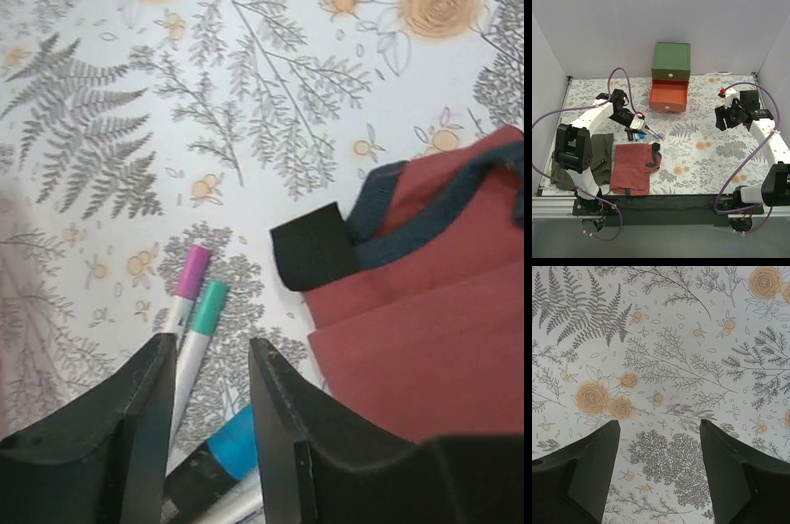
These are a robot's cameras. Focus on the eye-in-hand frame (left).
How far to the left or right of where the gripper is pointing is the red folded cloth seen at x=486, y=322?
12.2 cm to the right

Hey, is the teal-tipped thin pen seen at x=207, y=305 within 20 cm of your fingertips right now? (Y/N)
Y

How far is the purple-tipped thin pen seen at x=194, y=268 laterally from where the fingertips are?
1.1 cm to the left

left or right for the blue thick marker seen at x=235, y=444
Right

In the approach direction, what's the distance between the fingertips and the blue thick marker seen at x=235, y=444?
2.3 cm

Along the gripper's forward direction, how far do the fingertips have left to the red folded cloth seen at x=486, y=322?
5.1 cm

